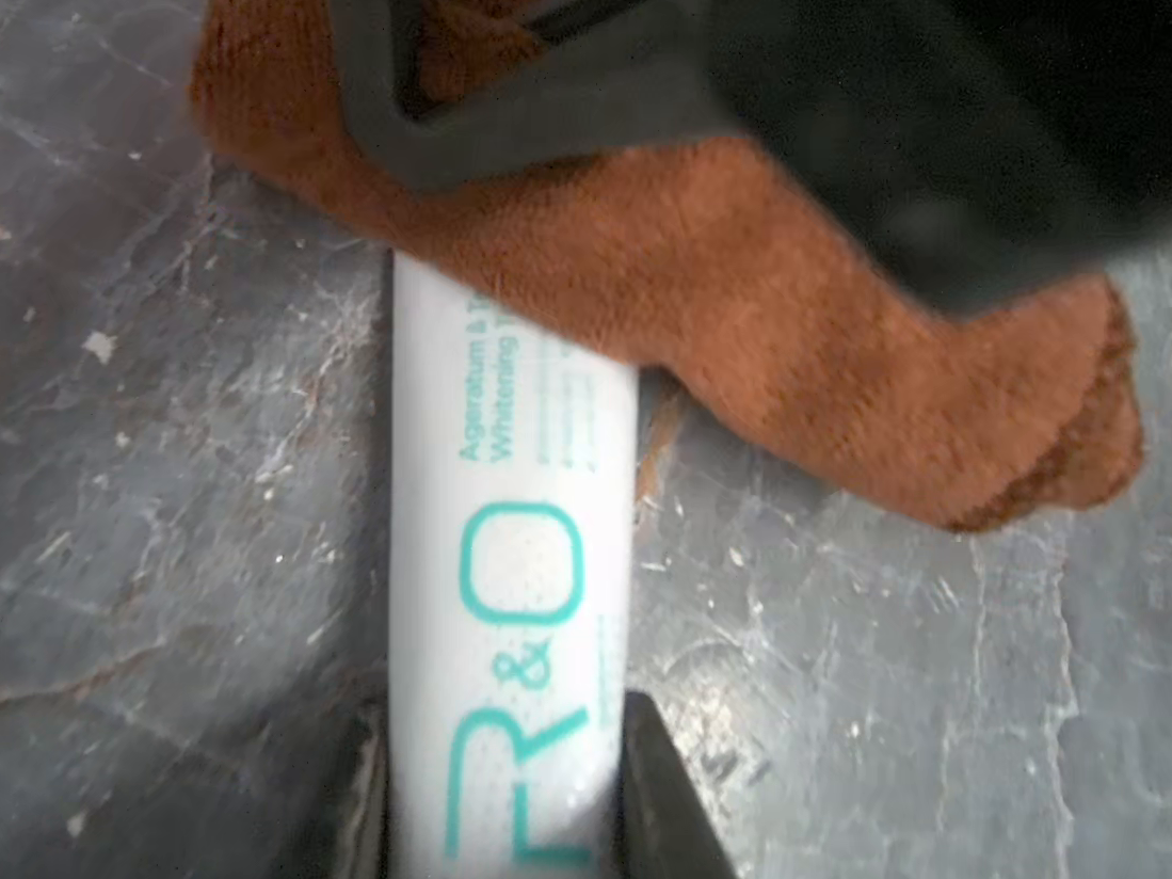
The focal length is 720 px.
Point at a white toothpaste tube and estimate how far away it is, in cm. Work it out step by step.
Location: (514, 417)
Opposite edges: (390, 630), (625, 634)
Apparent span = sqrt((625 - 390)^2 + (634 - 630)^2) = 235 px
Real span: about 3.0 cm
Depth = focal length * real span / apparent span = 720 * 3.0 / 235 = 9.2 cm
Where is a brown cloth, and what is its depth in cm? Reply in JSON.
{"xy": [663, 253], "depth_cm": 9.8}
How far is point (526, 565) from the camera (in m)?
0.088
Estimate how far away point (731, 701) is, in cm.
11.1
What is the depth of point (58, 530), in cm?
9.6
